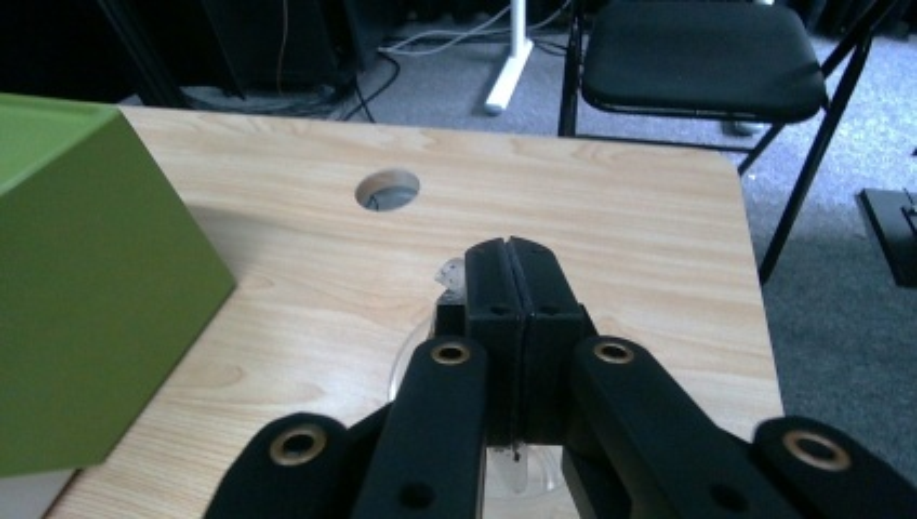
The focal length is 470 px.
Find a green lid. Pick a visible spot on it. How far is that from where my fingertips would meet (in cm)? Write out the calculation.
Where the fingertips would meet: at (494, 286), depth ≈ 11.2 cm
Green lid: at (98, 303), depth ≈ 21.7 cm
Ahead = object depth − fingertip depth = 21.7 − 11.2 = 10.5 cm
Right of the fingertips ≈ -17.6 cm
Down from the fingertips ≈ 1.4 cm
Distance = √(ahead² + right² + down²) = √(10.5² + (-17.6)² + 1.4²) = 20.5 cm
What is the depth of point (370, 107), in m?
1.591
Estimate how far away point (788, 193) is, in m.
1.146
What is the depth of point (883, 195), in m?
1.101
